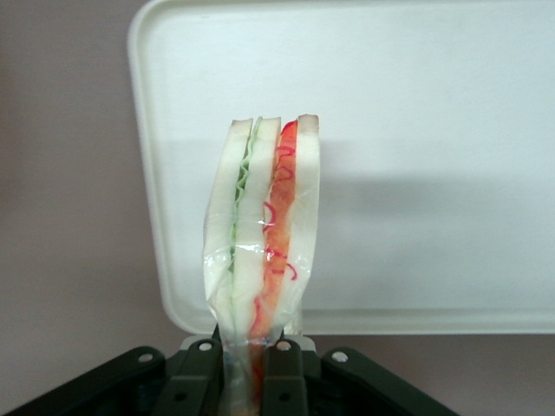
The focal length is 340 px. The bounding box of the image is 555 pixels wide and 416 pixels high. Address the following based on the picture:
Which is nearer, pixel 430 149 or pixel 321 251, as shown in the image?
pixel 430 149

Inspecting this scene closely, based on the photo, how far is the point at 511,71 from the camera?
0.779 feet

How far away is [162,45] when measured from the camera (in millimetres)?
243

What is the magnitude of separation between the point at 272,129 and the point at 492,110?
179mm

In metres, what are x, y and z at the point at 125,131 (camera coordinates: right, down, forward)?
(-0.121, -0.064, 0.263)

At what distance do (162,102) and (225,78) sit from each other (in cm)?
5.1

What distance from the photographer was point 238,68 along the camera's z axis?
24.6 cm

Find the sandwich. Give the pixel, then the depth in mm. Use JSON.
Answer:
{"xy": [264, 234], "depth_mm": 135}

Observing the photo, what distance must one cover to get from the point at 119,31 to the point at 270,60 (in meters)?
0.112

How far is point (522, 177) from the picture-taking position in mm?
258

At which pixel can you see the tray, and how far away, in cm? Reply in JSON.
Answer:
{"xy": [434, 131], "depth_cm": 25.1}

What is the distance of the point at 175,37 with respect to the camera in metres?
0.241

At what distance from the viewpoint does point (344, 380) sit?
9.9 centimetres

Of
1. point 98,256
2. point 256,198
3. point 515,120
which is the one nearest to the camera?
point 256,198

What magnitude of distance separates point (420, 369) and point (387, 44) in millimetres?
282

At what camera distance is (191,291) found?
0.300m

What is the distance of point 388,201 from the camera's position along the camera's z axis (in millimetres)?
268

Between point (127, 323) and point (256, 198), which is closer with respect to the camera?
point (256, 198)

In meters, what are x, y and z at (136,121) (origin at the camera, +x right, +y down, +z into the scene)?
(-0.111, -0.071, 0.260)
